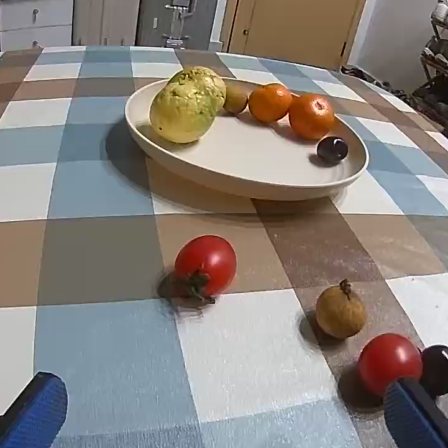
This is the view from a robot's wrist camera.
Operator: If you traced a finger across the picture starting from its left side, would it hit the dark plum after the brown fruit @ column 341, row 312?
Robot: yes
Operator: If the robot clears objects from right to left in the image, which does it pick first, the brown fruit @ column 341, row 312 or the dark plum?
Robot: the dark plum
